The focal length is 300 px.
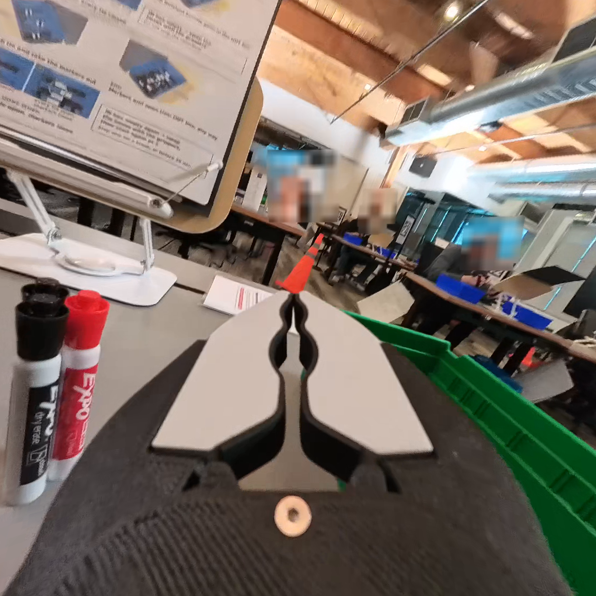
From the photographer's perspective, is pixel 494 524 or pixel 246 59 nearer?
pixel 494 524

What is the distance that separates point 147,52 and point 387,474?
48.4cm

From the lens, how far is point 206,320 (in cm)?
43.4

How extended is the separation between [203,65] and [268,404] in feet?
1.479

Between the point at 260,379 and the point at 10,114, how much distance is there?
42.3cm

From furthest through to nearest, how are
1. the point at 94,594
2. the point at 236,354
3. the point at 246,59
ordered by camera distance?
the point at 246,59 → the point at 236,354 → the point at 94,594

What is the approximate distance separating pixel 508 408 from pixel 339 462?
1.135 feet

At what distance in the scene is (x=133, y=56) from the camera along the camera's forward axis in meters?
0.357

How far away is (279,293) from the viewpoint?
0.126 meters

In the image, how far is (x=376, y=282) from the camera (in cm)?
492.5

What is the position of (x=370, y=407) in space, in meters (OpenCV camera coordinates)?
(0.019, 0.028, 0.074)

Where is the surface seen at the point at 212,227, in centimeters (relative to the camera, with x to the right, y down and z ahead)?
(-10.8, -8.5, 37.7)

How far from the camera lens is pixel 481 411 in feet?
1.124

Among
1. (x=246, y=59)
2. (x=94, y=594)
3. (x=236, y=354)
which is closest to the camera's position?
(x=94, y=594)

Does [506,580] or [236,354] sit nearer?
[506,580]

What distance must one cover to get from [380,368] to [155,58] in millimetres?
453

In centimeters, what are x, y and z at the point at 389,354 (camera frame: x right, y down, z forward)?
(2.9, 1.8, 9.2)

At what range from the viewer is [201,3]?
39.5 cm

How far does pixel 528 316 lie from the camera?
234.7cm

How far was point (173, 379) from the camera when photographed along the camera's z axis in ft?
0.263

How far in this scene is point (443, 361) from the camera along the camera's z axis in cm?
41.2

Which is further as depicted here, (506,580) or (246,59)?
(246,59)

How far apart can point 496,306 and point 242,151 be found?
2.633 metres
